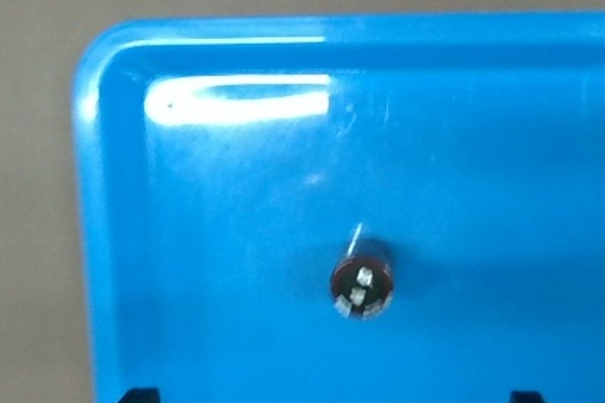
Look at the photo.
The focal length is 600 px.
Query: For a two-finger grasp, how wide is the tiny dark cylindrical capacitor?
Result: 1.1 in
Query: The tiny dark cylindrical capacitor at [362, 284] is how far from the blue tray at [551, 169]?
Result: 4.7 in
